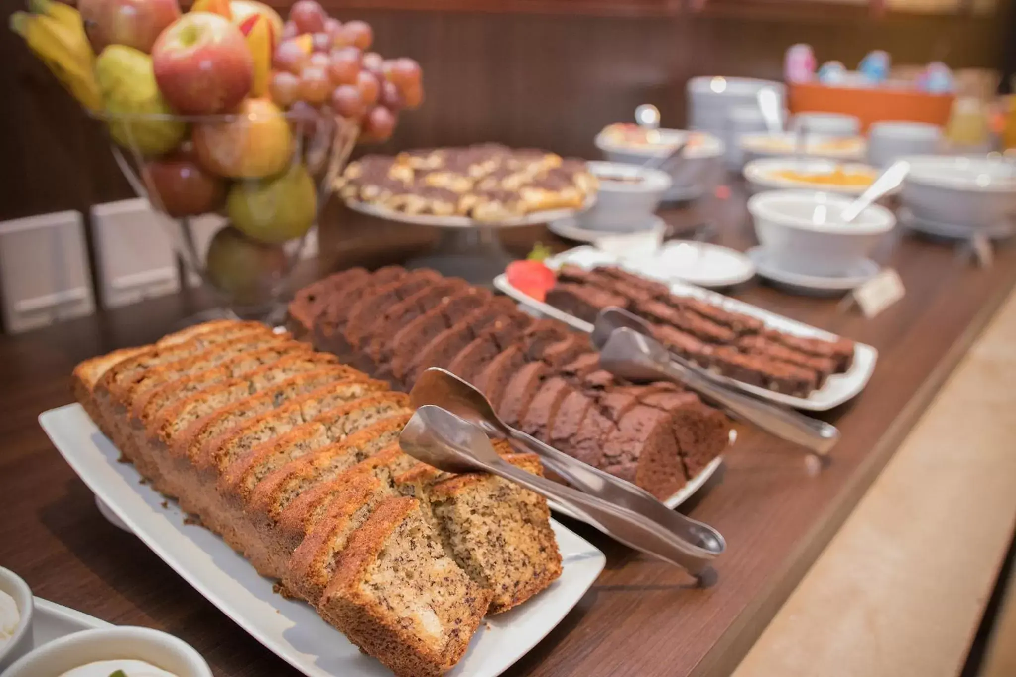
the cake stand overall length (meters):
0.241
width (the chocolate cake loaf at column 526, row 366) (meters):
0.119
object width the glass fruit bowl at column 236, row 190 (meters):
0.185
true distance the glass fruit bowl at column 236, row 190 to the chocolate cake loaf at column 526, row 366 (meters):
0.270
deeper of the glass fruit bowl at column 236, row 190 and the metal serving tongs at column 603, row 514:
glass fruit bowl
